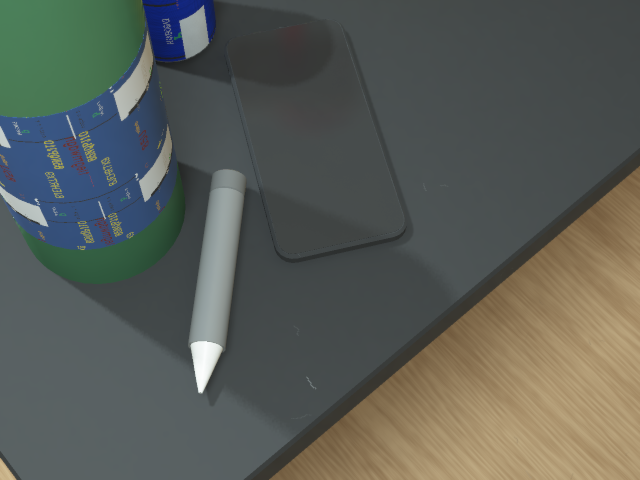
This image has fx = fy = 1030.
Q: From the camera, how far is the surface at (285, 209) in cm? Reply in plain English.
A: 55.2 centimetres, roughly.
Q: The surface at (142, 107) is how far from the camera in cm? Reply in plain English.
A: 44.2 centimetres.
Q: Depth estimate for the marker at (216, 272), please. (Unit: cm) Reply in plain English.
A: The depth is 52.4 centimetres.
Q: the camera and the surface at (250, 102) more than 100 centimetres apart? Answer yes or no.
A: No.
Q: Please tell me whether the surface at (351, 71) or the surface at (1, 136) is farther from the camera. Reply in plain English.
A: The surface at (351, 71) is further.
